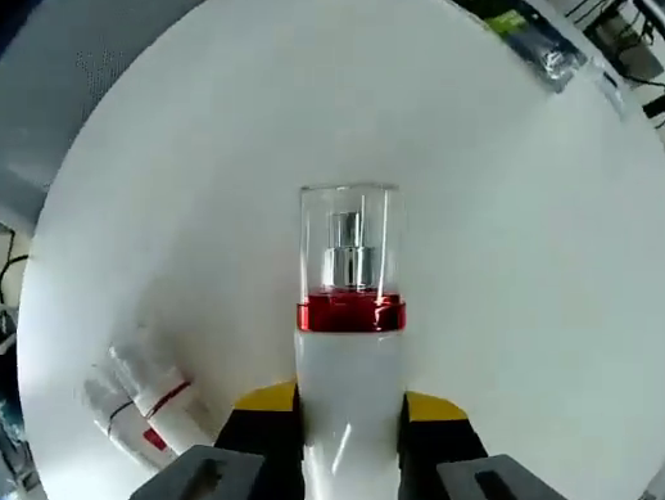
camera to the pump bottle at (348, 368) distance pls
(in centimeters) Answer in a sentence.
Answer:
The range from the camera to the pump bottle at (348, 368) is 7.9 cm.
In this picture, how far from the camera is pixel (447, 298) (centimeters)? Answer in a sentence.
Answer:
Along the camera's viewing axis, pixel (447, 298) is 11.9 cm out.
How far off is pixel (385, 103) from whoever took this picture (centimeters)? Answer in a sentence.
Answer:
The range from the camera to pixel (385, 103) is 12.6 cm.
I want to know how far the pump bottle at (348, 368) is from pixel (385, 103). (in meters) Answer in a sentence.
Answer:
Measured point to point, the pump bottle at (348, 368) and pixel (385, 103) are 0.125 m apart.
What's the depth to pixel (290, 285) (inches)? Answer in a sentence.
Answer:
The estimated depth of pixel (290, 285) from the camera is 4.8 in.
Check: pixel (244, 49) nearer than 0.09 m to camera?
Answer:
no
